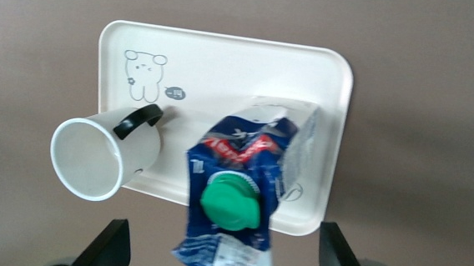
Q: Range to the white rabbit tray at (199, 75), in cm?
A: 38.2
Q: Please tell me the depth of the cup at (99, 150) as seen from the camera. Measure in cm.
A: 40.8
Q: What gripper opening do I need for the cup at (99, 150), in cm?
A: 8.6
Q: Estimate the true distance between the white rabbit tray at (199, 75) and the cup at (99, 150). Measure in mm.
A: 162
